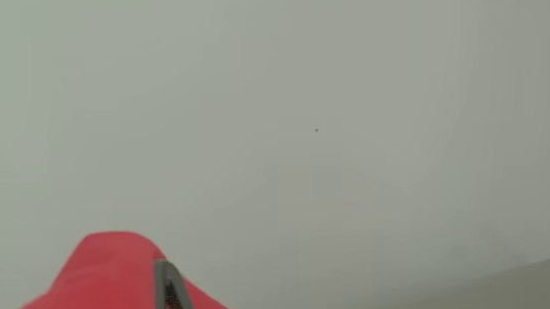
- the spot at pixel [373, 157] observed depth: 866 millimeters
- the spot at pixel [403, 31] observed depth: 856 millimeters
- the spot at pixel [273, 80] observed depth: 754 millimeters
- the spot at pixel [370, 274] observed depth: 907 millimeters
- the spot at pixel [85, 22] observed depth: 608 millimeters
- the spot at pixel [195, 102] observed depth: 696 millimeters
